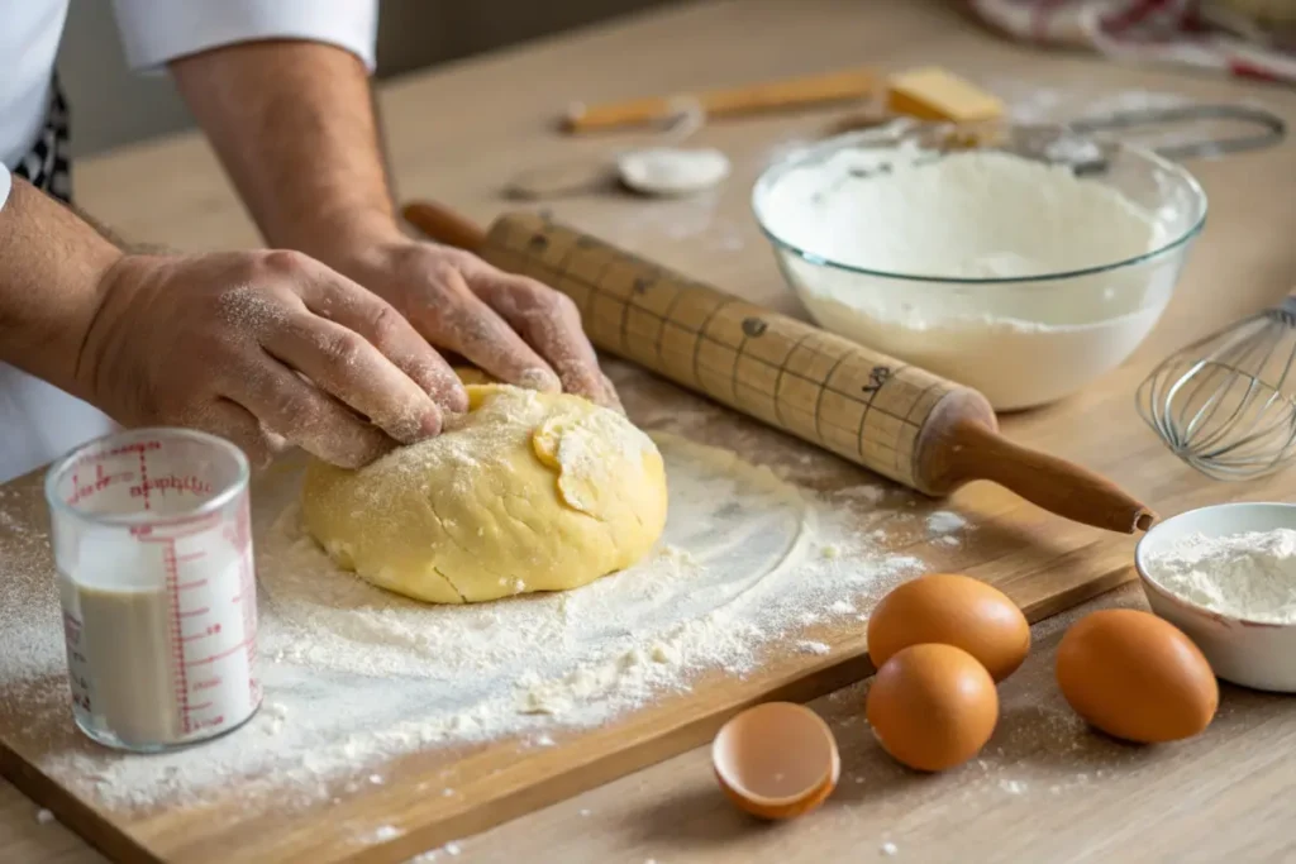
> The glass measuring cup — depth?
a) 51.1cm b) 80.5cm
b)
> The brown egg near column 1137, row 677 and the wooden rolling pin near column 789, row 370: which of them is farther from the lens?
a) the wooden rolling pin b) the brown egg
a)
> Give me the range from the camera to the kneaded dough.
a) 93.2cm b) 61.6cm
a)
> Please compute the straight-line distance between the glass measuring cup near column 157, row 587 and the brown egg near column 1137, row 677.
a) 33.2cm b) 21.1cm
a)
